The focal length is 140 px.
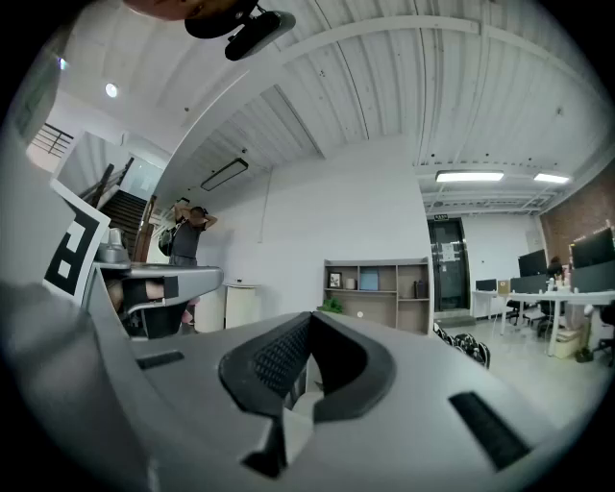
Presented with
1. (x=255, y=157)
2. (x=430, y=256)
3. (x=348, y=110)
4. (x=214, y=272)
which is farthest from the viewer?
(x=255, y=157)

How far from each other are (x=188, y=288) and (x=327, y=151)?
2046 millimetres

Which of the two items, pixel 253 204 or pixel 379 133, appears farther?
pixel 253 204

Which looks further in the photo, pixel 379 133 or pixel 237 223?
pixel 237 223

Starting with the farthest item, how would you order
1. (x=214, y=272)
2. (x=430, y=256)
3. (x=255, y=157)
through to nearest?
(x=255, y=157) > (x=430, y=256) > (x=214, y=272)

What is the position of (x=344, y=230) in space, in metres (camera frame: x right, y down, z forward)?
(0.325, -0.124, 1.424)

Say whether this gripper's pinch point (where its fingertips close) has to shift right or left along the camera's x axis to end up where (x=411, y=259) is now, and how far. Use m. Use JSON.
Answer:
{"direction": "right", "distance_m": 0.831}

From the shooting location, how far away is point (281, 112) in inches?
51.99

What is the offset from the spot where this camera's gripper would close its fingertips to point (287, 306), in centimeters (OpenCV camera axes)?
(-26.0, 64.8, 139.9)

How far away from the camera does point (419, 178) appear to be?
74.31 inches

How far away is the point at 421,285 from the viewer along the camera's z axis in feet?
3.077

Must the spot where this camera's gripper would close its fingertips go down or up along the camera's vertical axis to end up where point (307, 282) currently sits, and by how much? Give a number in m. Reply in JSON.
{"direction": "down", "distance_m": 0.369}

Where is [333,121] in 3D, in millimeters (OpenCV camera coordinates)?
(258, -1435, 1411)

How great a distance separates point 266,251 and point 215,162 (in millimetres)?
1858

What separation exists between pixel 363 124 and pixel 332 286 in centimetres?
186.9

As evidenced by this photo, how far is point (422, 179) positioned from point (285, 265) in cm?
252.3

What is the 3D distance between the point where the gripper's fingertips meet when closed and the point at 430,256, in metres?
1.301

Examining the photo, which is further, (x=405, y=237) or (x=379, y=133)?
(x=379, y=133)

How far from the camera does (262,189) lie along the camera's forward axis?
221.5cm

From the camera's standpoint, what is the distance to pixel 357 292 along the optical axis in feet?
4.003

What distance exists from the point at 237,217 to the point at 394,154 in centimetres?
250.4

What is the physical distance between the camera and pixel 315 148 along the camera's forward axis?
1843 mm

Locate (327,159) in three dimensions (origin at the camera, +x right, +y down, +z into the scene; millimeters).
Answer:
(200, -1093, 1758)

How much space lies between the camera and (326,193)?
1.631 meters

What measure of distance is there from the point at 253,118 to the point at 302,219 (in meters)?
1.412

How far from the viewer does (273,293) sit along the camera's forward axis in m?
1.633

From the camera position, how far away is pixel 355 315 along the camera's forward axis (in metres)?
1.179
